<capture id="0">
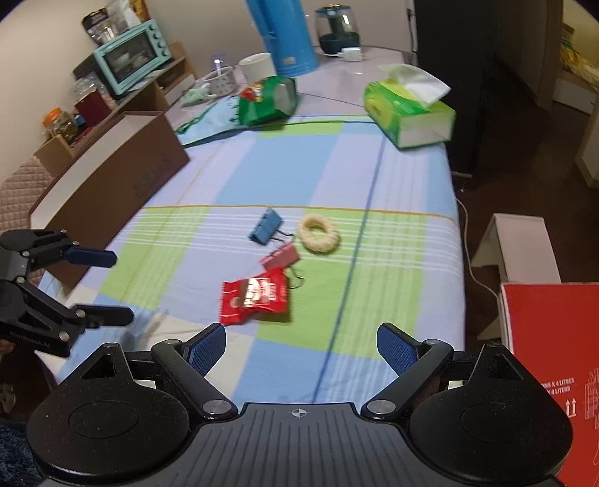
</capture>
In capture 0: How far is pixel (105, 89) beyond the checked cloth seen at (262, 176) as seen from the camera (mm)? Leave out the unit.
469

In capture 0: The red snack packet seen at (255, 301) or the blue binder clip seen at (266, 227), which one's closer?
red snack packet

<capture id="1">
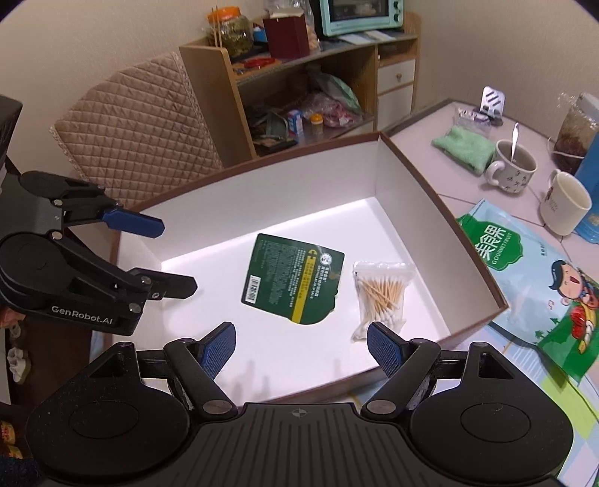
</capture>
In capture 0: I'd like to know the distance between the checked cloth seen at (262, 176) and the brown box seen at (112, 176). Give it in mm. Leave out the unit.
260

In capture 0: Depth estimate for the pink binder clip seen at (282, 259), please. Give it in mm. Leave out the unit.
303

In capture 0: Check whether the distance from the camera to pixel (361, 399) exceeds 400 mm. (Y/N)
N.

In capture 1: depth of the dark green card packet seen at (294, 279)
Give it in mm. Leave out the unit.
328

